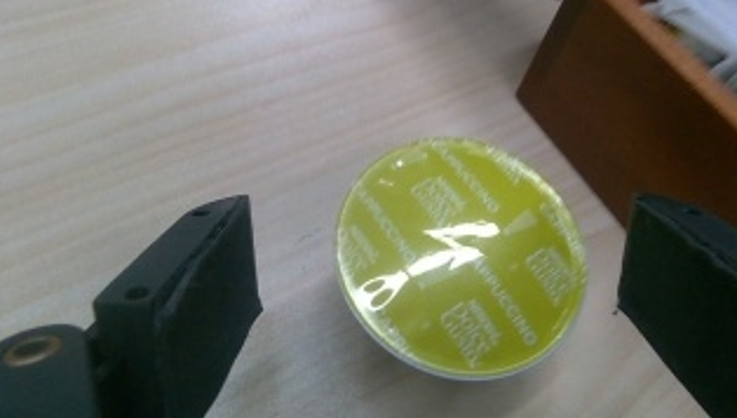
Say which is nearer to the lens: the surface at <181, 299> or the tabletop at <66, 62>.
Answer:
The surface at <181, 299> is closer to the camera.
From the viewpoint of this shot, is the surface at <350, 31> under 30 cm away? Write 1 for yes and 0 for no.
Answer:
1
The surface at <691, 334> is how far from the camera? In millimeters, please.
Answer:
Maybe 75 mm.
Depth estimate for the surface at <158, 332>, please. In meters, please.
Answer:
The camera is 0.065 m from the surface at <158, 332>.
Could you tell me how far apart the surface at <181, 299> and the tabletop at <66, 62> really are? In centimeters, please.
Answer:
Straight line: 12.6 cm.
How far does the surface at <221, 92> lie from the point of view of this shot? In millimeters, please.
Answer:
I'd say 161 mm.
